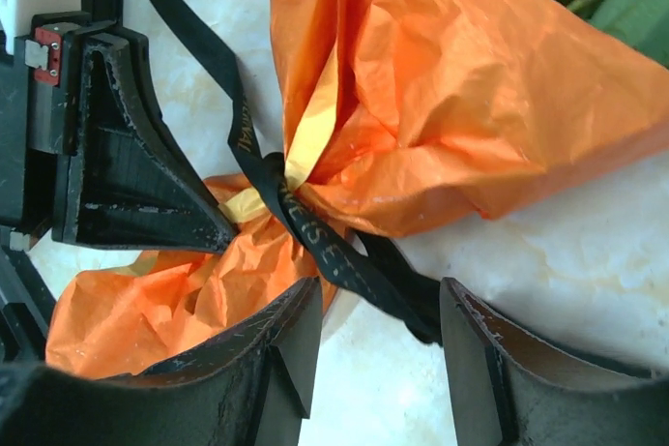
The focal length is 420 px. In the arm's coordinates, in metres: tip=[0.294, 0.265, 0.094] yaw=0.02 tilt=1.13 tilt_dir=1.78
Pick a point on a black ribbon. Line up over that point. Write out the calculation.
Black ribbon: at (378, 277)
Where the gripper would land: (408, 293)
Gap right in the image ~ -0.011 m
Gap up in the image ~ 0.007 m
Image right, in the arm's axes = (cos(yaw), sin(yaw)) = (cos(0.02), sin(0.02)) = (1.000, 0.020)
Image up, in the arm's axes = (-sin(yaw), cos(yaw)) = (-0.020, 1.000)
Move = gap right * image right + gap up * image up = -0.011 * (1.000, 0.020) + 0.007 * (-0.020, 1.000) = (-0.011, 0.007) m
New position = tip + move = (0.294, 0.265) + (-0.011, 0.007) = (0.283, 0.272) m
Length of the move = sqrt((-0.011)**2 + 0.007**2) = 0.013 m
Already lined up (within 0.02 m)? 0.013 < 0.02, so yes
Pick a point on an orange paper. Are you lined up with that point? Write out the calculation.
Orange paper: at (469, 103)
Where the gripper would land: (408, 293)
Gap right in the image ~ 0.038 m
Gap up in the image ~ 0.055 m
Image right, in the arm's axes = (cos(yaw), sin(yaw)) = (cos(0.02), sin(0.02)) = (1.000, 0.020)
Image up, in the arm's axes = (-sin(yaw), cos(yaw)) = (-0.020, 1.000)
Move = gap right * image right + gap up * image up = 0.038 * (1.000, 0.020) + 0.055 * (-0.020, 1.000) = (0.037, 0.056) m
New position = tip + move = (0.294, 0.265) + (0.037, 0.056) = (0.331, 0.321) m
Length of the move = sqrt(0.037**2 + 0.056**2) = 0.067 m
Lined up (within 0.02 m)? 0.067 >= 0.02, so no
